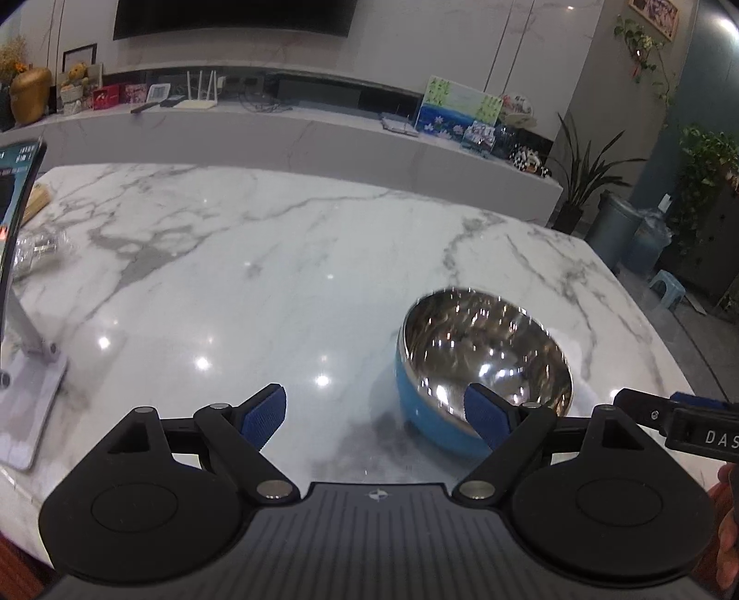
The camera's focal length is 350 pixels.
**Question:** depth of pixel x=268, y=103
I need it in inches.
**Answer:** approx. 55.4 in

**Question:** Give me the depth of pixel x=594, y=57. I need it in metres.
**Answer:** approx. 1.271 m

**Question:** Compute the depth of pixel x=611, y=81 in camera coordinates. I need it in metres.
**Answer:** approx. 1.356 m

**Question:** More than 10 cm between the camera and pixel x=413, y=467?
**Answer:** yes

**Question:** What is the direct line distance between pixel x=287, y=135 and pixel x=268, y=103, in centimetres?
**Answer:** approx. 30.8 cm

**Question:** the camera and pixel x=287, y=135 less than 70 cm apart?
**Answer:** no

